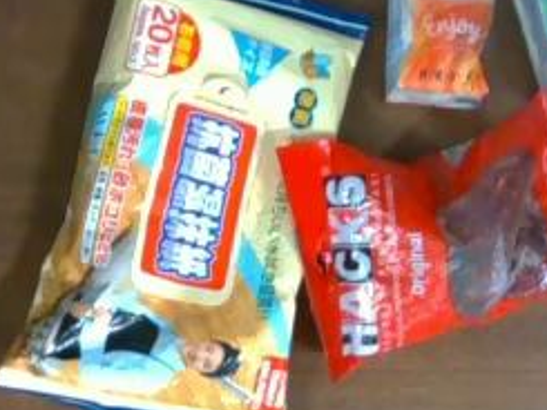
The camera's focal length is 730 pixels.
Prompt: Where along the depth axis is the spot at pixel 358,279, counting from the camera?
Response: about 34cm

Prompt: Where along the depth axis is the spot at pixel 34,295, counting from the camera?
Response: about 35cm

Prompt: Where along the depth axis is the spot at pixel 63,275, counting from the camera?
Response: about 32cm

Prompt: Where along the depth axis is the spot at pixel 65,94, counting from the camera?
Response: about 37cm

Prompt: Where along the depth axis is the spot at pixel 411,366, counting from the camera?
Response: about 38cm

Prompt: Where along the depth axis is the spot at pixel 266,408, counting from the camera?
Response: about 33cm

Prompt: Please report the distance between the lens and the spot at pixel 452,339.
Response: about 38cm

